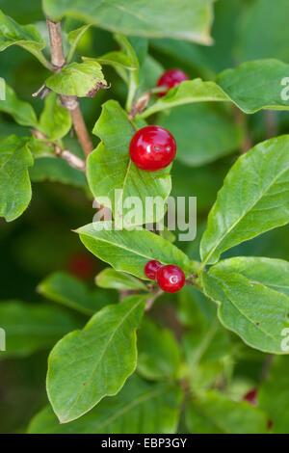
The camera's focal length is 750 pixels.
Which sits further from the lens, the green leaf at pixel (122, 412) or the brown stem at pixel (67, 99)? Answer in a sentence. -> In this photo, of the brown stem at pixel (67, 99) and the green leaf at pixel (122, 412), the more distant one is the green leaf.
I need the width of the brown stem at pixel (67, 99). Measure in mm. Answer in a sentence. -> The breadth of the brown stem at pixel (67, 99) is about 3 mm.
